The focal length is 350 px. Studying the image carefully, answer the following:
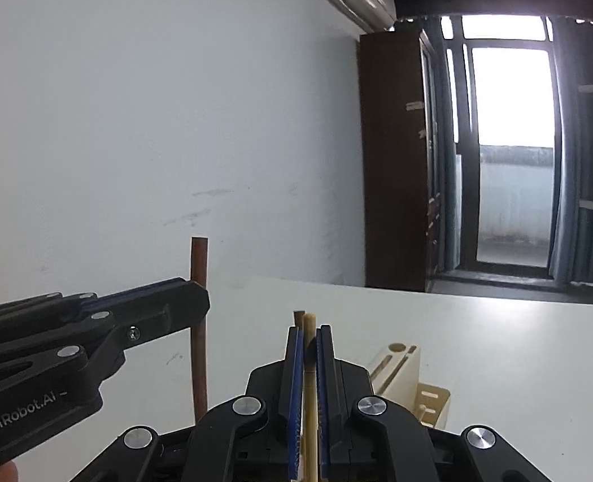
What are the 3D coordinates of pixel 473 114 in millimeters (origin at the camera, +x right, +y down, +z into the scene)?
(1501, -1110, 2572)

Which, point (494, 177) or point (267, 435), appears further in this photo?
point (494, 177)

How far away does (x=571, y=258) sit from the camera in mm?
2149

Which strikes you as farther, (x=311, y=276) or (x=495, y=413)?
(x=311, y=276)

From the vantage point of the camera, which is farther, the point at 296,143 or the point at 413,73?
the point at 413,73

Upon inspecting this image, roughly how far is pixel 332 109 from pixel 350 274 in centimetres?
95.2

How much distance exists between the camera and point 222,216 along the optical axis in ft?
3.624

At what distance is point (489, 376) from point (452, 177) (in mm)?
2552

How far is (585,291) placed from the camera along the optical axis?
79.92 inches

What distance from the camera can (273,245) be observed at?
1.358 metres

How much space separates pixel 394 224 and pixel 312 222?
29.47 inches

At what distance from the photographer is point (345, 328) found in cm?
65.6

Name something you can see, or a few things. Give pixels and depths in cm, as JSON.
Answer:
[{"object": "dark chopstick", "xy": [199, 329], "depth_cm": 13.1}]

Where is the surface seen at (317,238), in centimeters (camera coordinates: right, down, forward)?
(10.1, -1.4, 167.1)

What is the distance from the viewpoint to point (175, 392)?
48.1 cm

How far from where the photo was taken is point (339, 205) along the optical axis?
1870mm

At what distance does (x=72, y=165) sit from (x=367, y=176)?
1.795 metres

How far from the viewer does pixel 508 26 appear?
217.7 centimetres
